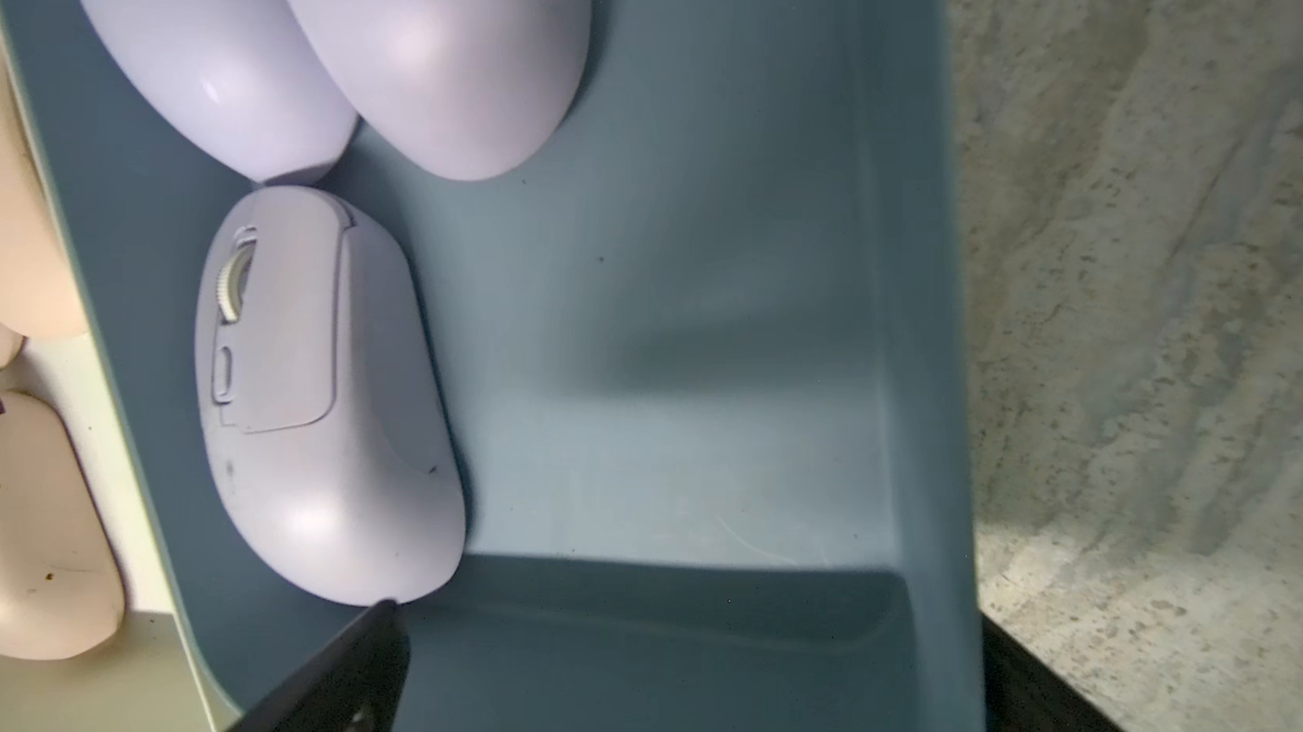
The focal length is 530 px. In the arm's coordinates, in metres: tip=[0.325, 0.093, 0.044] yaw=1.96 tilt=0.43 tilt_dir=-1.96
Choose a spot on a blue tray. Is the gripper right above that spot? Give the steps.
Blue tray: at (700, 631)
Going straight down, the gripper lands at: (713, 524)
Error right in the picture ~ -0.002 m
Error up in the picture ~ -0.027 m
Picture right, in the arm's axes = (cos(yaw), sin(yaw)) = (cos(1.96), sin(1.96)) = (-0.379, 0.925)
Picture up, in the arm's axes = (-sin(yaw), cos(yaw)) = (-0.925, -0.379)
Move = error right * picture right + error up * picture up = -0.002 * (-0.379, 0.925) + (-0.027) * (-0.925, -0.379) = (0.026, 0.008) m
Goal = tip + move = (0.325, 0.093) + (0.026, 0.008) = (0.351, 0.101) m
Length of the move = sqrt(0.026**2 + 0.008**2) = 0.027 m
Lined up (within 0.02 m)? 0.027 >= 0.02, so no
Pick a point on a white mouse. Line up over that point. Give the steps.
White mouse: at (328, 448)
Going straight down, the gripper lands at: (713, 524)
Error right in the picture ~ -0.086 m
Error up in the picture ~ 0.019 m
Picture right, in the arm's axes = (cos(yaw), sin(yaw)) = (cos(1.96), sin(1.96)) = (-0.379, 0.925)
Picture up, in the arm's axes = (-sin(yaw), cos(yaw)) = (-0.925, -0.379)
Move = error right * picture right + error up * picture up = -0.086 * (-0.379, 0.925) + 0.019 * (-0.925, -0.379) = (0.015, -0.087) m
Goal = tip + move = (0.325, 0.093) + (0.015, -0.087) = (0.340, 0.006) m
Length of the move = sqrt(0.015**2 + (-0.087)**2) = 0.088 m
Lined up before the move (within 0.02 m)? 0.088 >= 0.02, so no
